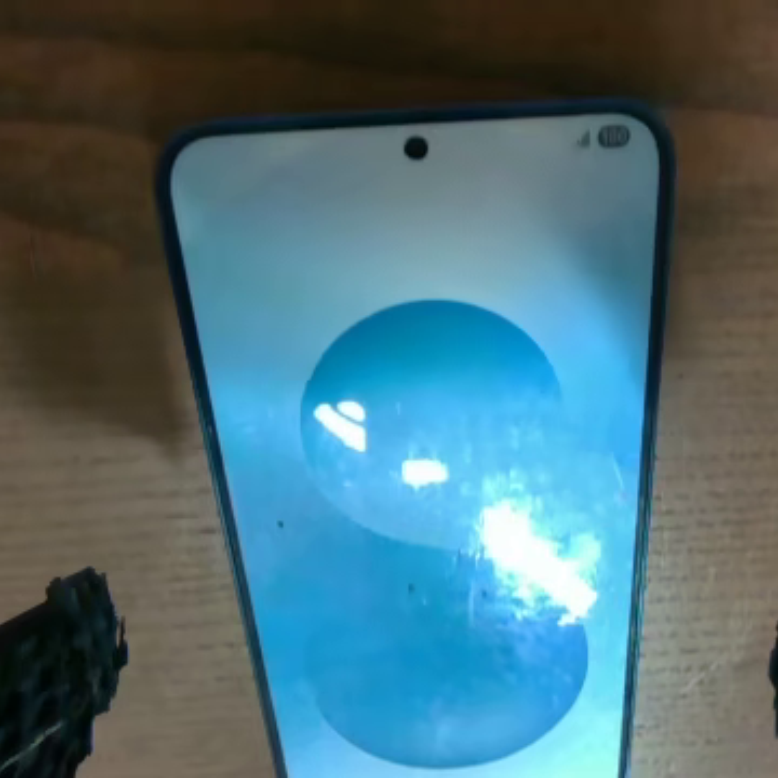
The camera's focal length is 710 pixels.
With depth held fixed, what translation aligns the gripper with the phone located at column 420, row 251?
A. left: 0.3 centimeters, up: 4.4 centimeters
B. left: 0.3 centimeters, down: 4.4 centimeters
A. left: 0.3 centimeters, up: 4.4 centimeters
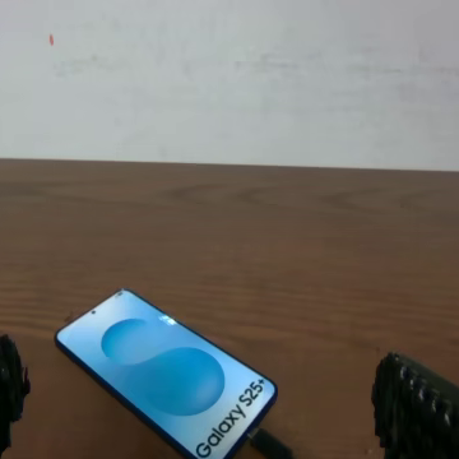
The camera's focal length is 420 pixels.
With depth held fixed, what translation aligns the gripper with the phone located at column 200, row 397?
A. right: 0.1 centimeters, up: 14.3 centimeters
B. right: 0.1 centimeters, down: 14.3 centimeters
B. right: 0.1 centimeters, down: 14.3 centimeters
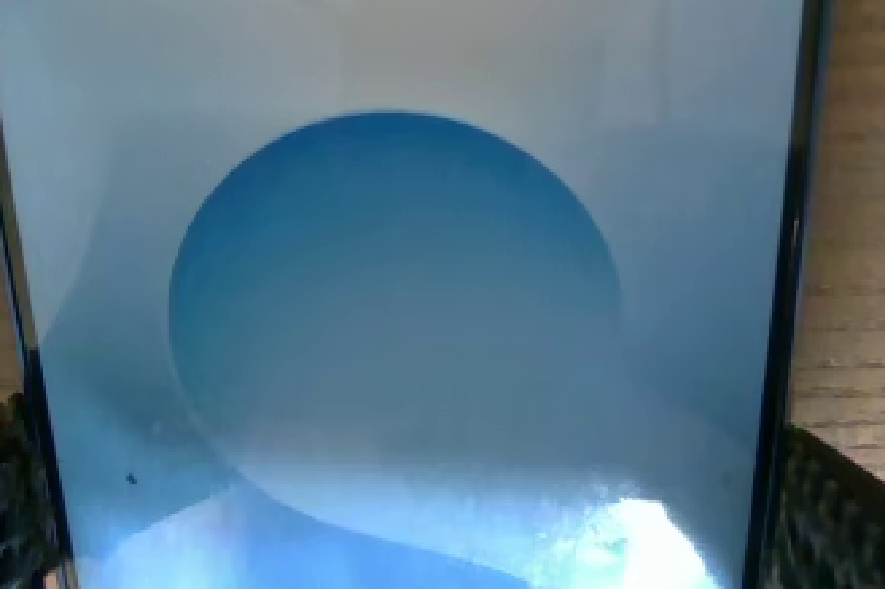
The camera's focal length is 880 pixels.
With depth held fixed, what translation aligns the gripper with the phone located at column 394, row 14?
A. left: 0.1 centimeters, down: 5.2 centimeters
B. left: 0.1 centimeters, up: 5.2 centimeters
B. left: 0.1 centimeters, up: 5.2 centimeters
